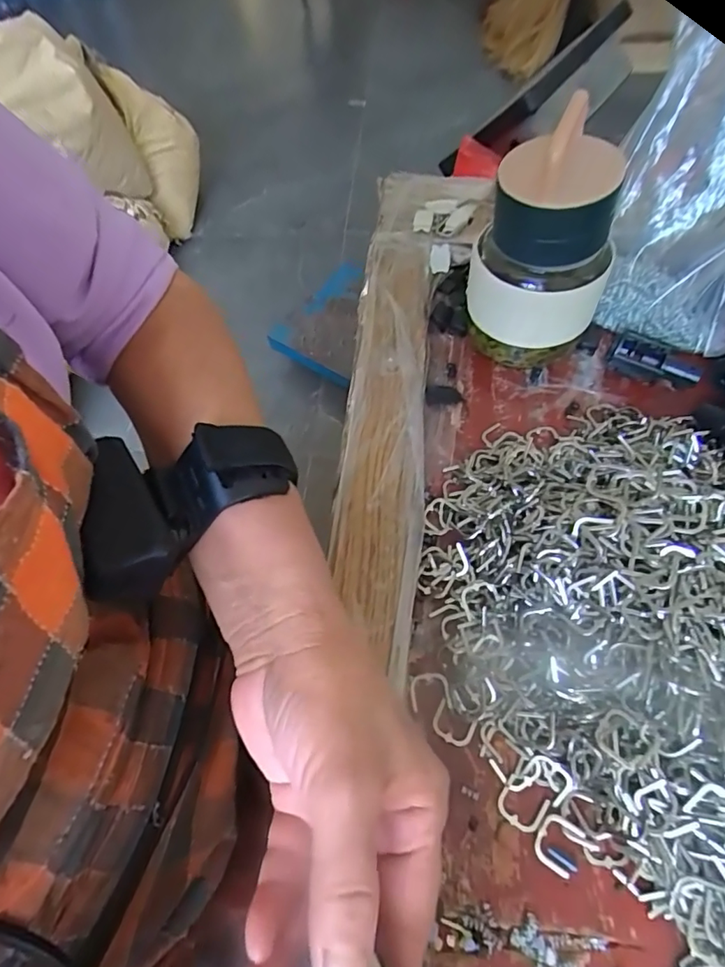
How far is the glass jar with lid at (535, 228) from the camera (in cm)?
29.8
